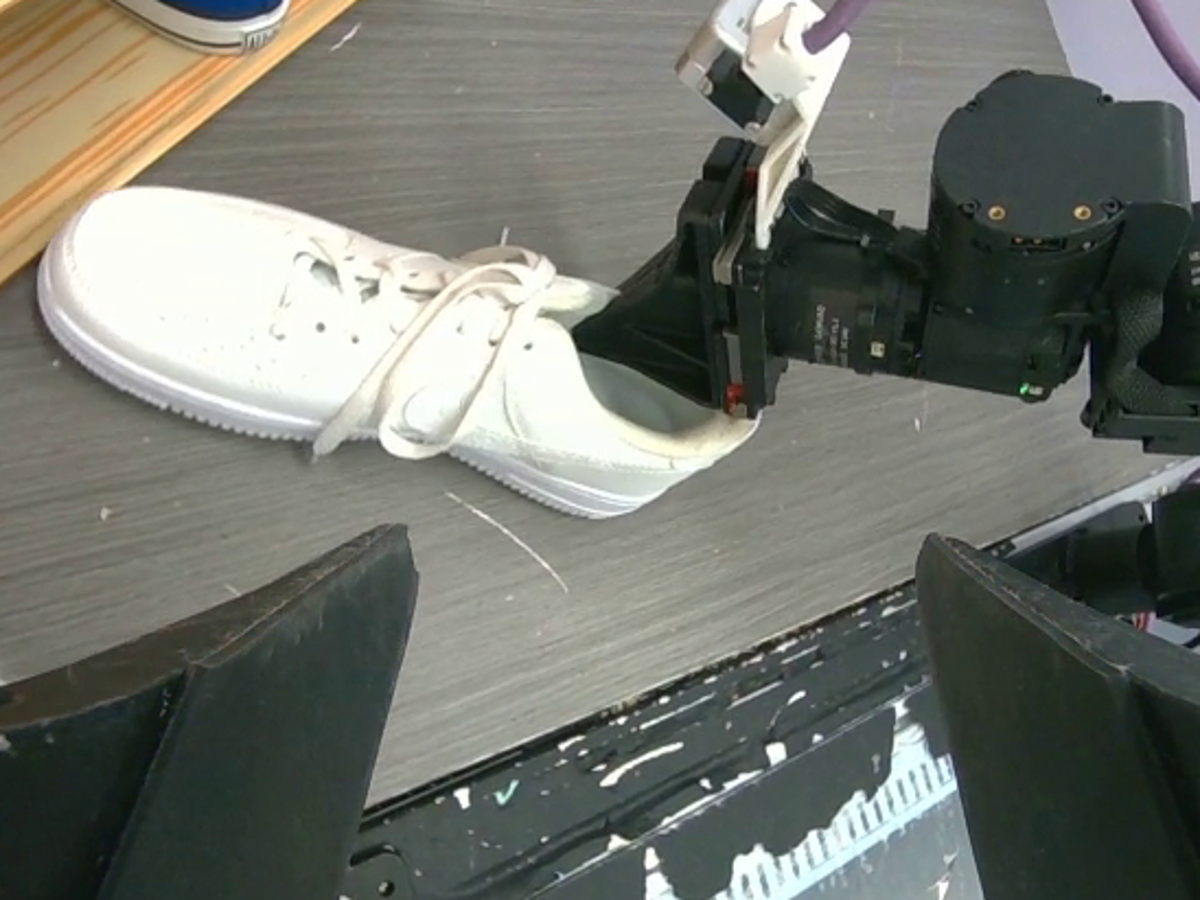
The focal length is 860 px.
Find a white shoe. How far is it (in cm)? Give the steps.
Pixel: (241, 314)
Endpoints: (43, 264), (751, 428)
Span in pixels = √((751 − 43)² + (428 − 264)²) = 727 px
Actual span ≈ 28.4 cm
Distance = focal length × actual span ÷ span in pixels = 860 × 28.4 ÷ 727 = 33.6 cm
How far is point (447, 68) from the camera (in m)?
0.473
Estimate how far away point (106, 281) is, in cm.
31.7
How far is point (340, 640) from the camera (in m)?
0.114
